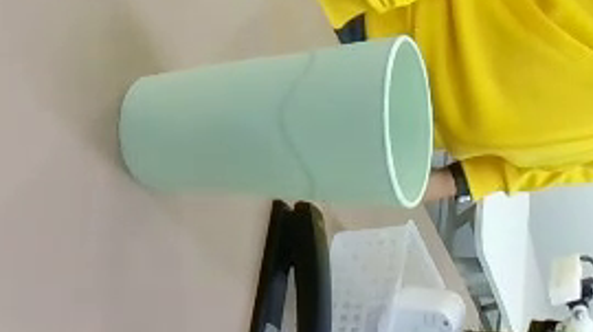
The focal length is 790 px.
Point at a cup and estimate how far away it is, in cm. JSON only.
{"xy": [319, 124], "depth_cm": 37.9}
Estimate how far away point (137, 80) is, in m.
0.463
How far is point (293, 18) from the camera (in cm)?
67.2
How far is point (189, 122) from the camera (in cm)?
41.8
